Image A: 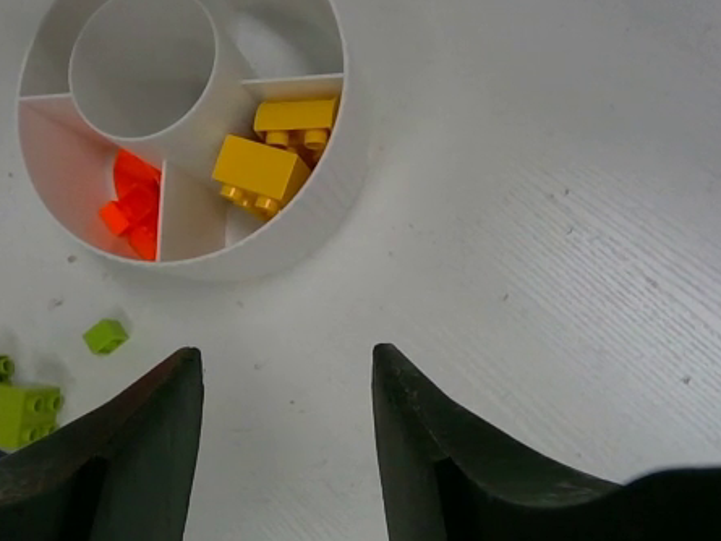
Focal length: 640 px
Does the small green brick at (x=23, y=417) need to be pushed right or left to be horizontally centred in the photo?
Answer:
Right
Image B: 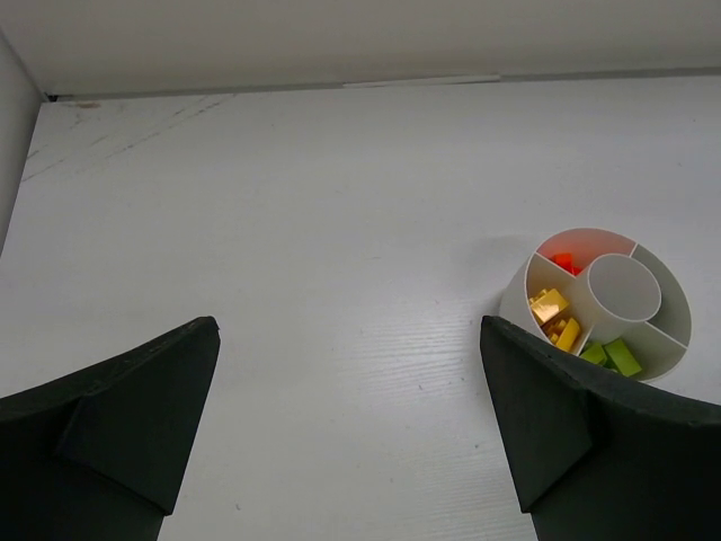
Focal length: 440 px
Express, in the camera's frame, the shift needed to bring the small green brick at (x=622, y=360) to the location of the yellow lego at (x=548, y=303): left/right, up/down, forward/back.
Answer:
Left 73 millimeters, up 51 millimeters, back 15 millimeters
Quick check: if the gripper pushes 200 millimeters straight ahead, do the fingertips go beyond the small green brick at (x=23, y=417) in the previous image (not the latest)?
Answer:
Yep
